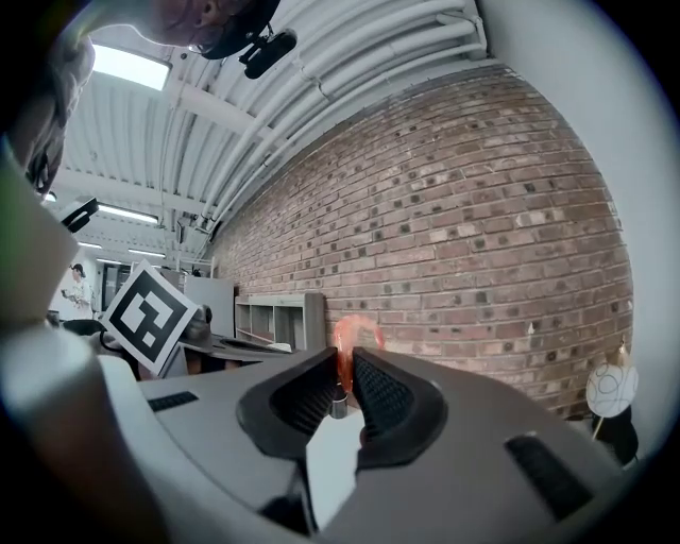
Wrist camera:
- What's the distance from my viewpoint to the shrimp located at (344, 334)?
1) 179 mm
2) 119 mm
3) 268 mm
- 2)
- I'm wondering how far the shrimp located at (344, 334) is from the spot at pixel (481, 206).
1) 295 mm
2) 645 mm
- 2)
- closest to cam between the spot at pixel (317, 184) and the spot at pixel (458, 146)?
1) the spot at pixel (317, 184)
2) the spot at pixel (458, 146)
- 2)
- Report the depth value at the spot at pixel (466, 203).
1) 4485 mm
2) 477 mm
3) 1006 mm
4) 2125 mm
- 2)
